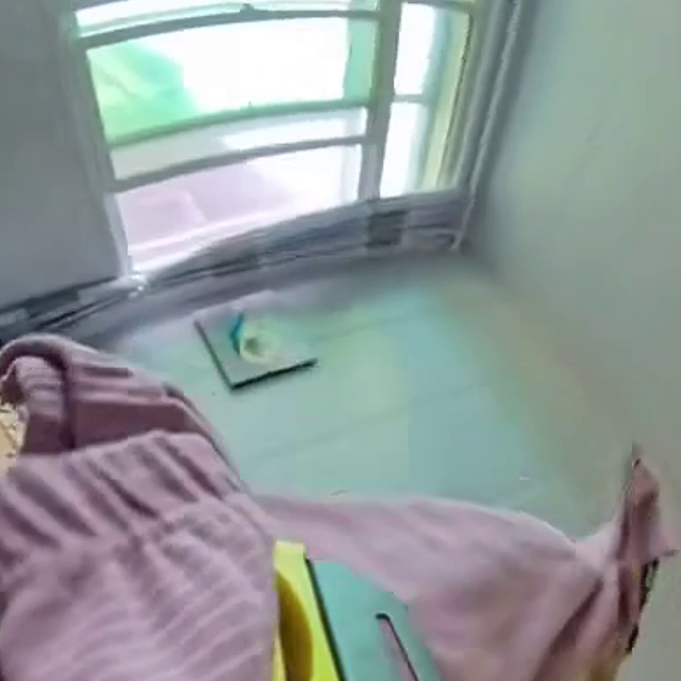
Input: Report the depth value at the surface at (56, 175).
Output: About 2.404 meters from the camera.
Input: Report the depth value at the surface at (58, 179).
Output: About 2.420 meters from the camera.
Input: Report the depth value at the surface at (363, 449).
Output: About 2.606 meters from the camera.
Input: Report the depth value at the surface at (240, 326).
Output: About 3.245 meters from the camera.
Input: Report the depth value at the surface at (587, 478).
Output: About 2.613 meters from the camera.
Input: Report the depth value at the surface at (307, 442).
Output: About 2.612 meters from the camera.
